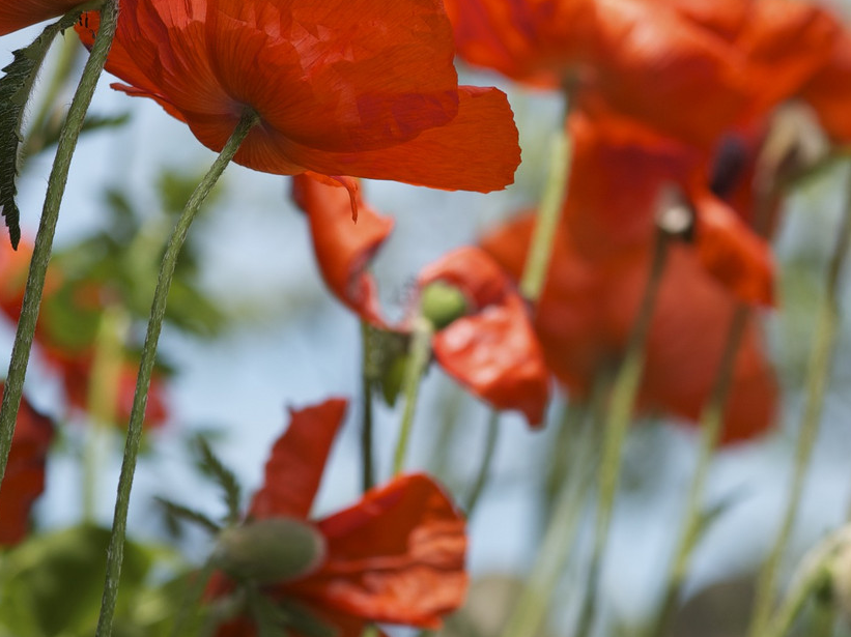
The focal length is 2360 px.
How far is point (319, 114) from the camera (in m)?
0.47
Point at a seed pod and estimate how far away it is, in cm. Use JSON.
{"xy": [270, 550], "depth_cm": 53.1}
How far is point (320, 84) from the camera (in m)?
0.47
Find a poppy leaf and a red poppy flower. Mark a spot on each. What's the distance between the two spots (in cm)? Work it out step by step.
Poppy leaf: pixel (11, 119), depth ≈ 43.3 cm
Red poppy flower: pixel (299, 42), depth ≈ 46.5 cm
Gap in the image plane ≈ 5.2 cm
Depth gap = 46.5 - 43.3 = 3.2 cm
Distance = √(gap in the image plane² + depth gap²) = √(5.2² + 3.2²) = 6.1 cm
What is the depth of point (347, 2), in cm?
46.3
